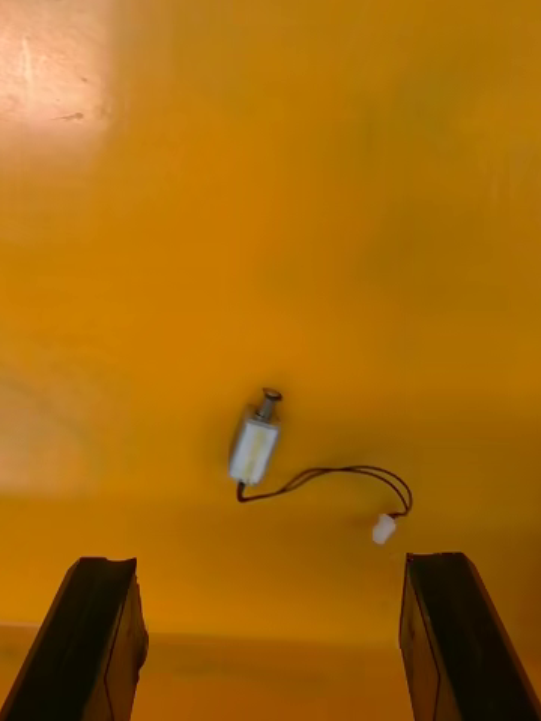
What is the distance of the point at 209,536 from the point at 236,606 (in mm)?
30

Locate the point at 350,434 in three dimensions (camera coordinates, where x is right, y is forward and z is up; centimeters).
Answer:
(2.5, 18.9, -2.3)

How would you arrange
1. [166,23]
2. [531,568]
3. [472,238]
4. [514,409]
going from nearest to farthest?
[166,23], [472,238], [514,409], [531,568]

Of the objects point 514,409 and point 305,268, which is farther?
point 514,409

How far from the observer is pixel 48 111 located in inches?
5.75

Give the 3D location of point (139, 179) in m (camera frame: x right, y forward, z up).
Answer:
(-0.035, 0.154, 0.048)

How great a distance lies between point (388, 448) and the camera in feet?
0.63

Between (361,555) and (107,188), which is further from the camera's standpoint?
(361,555)

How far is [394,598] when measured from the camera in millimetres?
216

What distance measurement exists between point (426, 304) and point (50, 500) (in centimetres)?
13.1

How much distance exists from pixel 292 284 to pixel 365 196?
32 millimetres

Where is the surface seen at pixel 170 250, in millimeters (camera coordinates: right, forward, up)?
(-28, 162, 31)

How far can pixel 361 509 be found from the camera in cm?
20.1

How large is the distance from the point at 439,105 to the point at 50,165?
0.10 m

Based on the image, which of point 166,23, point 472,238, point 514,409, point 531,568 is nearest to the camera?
point 166,23

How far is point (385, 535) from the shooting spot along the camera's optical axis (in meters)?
0.20

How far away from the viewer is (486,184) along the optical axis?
0.16 meters

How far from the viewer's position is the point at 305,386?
7.15 inches

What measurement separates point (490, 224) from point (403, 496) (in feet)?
0.30

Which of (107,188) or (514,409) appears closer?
(107,188)

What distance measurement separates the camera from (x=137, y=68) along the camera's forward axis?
0.470ft

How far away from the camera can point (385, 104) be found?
15.1 centimetres
